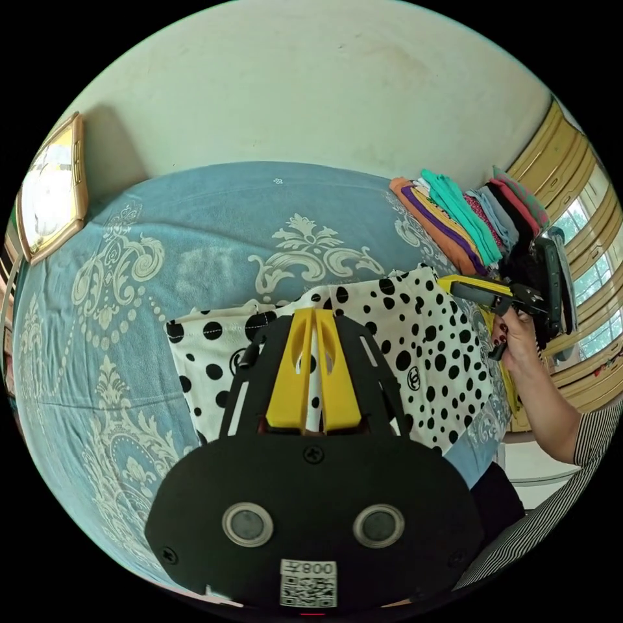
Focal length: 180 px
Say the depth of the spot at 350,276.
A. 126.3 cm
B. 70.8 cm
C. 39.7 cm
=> C
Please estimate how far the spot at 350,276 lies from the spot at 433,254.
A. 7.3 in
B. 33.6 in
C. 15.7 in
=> C
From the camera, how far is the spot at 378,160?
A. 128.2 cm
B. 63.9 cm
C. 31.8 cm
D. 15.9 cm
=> B
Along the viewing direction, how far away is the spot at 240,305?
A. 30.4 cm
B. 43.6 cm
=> A
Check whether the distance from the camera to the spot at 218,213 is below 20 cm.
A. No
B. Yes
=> A
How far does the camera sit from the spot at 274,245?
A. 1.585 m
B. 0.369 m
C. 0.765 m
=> B
